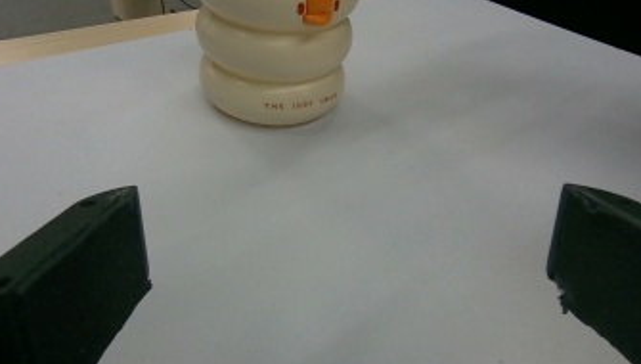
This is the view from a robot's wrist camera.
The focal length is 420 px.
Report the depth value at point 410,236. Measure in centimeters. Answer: Approximately 22.3 cm.
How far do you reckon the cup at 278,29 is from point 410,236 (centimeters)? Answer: Roughly 13.7 cm in a straight line.
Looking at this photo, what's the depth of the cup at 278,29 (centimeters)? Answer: About 23.5 cm from the camera.
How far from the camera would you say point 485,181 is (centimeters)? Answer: About 26.7 cm.
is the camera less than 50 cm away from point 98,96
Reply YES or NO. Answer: YES
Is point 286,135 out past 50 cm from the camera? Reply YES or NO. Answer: NO
